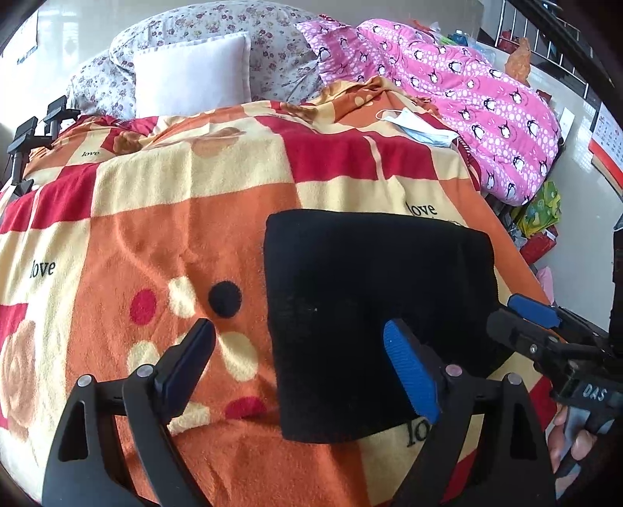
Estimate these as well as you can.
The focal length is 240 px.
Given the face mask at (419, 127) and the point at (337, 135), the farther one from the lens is the face mask at (419, 127).
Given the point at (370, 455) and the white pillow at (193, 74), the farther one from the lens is the white pillow at (193, 74).
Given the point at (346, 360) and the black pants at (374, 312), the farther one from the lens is the black pants at (374, 312).
